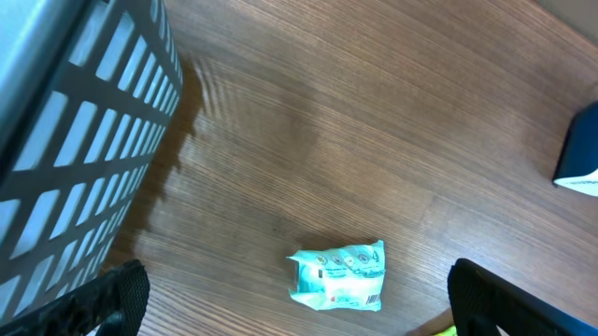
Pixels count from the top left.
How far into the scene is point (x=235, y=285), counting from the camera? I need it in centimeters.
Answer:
33.7
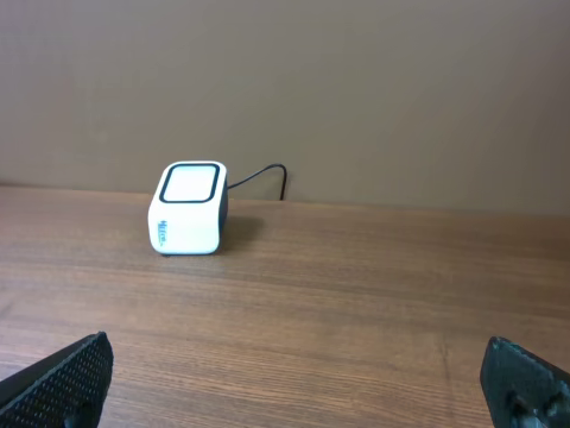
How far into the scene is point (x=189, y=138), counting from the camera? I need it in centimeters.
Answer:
63.5
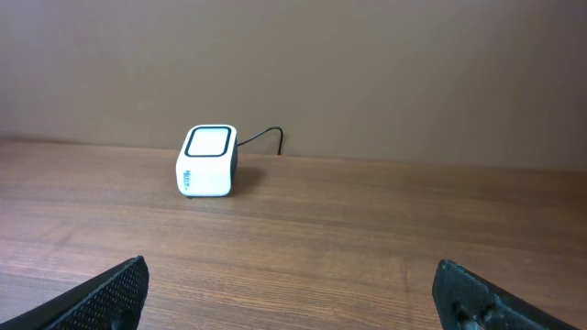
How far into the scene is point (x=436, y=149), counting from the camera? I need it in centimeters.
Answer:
59.1
